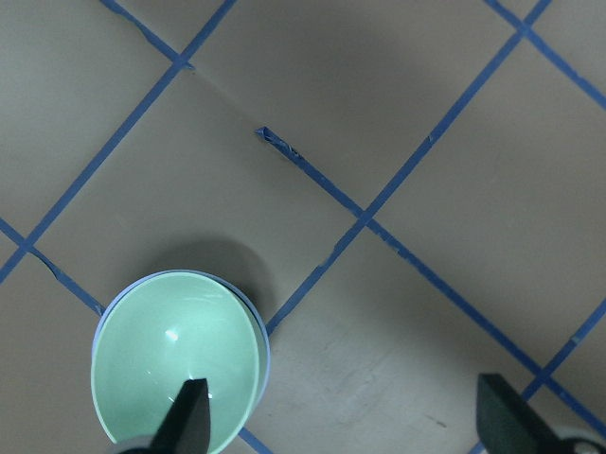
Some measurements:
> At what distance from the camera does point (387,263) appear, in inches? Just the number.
17.6
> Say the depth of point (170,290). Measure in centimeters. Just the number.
39.5
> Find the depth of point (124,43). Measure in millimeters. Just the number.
424
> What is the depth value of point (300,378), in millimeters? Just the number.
455
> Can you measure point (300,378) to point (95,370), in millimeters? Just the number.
193
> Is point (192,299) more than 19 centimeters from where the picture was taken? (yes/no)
Yes
